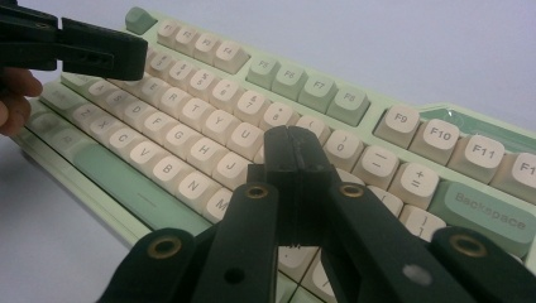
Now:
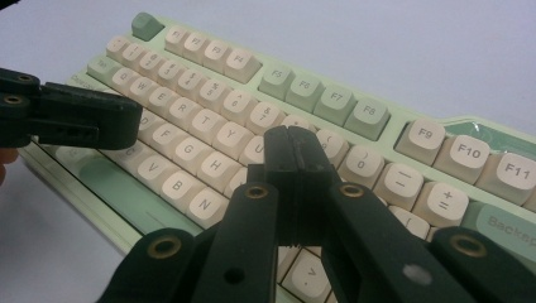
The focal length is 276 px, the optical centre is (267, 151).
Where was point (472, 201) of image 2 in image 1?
[442, 180]
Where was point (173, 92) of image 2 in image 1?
[165, 82]
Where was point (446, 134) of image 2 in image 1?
[421, 119]
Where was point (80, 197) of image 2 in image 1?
[74, 181]
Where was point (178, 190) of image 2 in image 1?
[168, 172]
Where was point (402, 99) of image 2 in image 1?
[385, 90]
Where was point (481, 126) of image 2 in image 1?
[454, 112]
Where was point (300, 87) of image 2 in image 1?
[285, 77]
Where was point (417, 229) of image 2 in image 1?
[391, 206]
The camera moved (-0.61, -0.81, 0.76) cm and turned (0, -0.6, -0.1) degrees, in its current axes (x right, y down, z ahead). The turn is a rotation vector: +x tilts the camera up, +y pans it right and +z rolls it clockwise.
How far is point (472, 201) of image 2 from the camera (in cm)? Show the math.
In image 1: (442, 180)
Lens distortion: small
Corrected for the turn = (442, 180) rotated by (0, 0.6, 0.1) degrees = (446, 181)
Shift in x = 446 − 472 = -26 px
Pixels from centre = 446 − 267 = 179 px
Depth = (focal length × move right − pixels from centre × move ahead) / shift = (276 × (-0.61) − 179 × 0.76) / (-26) = (-168.36 − 136.04) / (-26) = -304.4 / (-26) = 11.7 cm
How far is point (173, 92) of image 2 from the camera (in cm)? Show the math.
In image 1: (165, 82)
Lens distortion: small
Corrected for the turn = (165, 82) rotated by (0, 0.6, 0.1) degrees = (168, 82)
Shift in y = 82 − 92 = -10 px
Pixels from centre = 82 − 151 = -69 px
Depth = (focal length × move down − pixels from centre × move ahead) / shift = (276 × (-0.81) − (-69) × 0.76) / (-10) = (-223.56 − (-52.44)) / (-10) = -171.12 / (-10) = 17.1 cm
